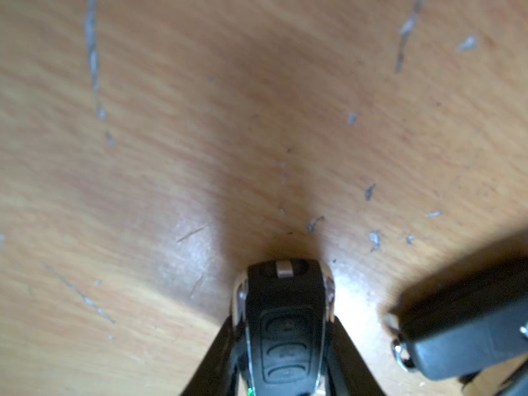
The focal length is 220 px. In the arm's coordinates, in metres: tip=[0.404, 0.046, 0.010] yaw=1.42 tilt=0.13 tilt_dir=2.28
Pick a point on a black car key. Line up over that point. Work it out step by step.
Black car key: at (515, 307)
Spot straight below the gripper: (278, 325)
Error right in the picture ≈ 0.086 m
Error up in the picture ≈ 0.018 m
Picture right, in the arm's axes = (cos(yaw), sin(yaw)) = (cos(1.42), sin(1.42)) = (0.150, 0.989)
Picture up, in the arm's axes = (-sin(yaw), cos(yaw)) = (-0.989, 0.150)
Move = error right * picture right + error up * picture up = 0.086 * (0.150, 0.989) + 0.018 * (-0.989, 0.150) = (-0.005, 0.088) m
Goal = tip + move = (0.404, 0.046) + (-0.005, 0.088) = (0.399, 0.134) m
Distance to move = sqrt((-0.005)^2 + 0.088^2) = 0.088 m
Lined up to begin with (within 0.02 m)? 0.088 >= 0.02, so no
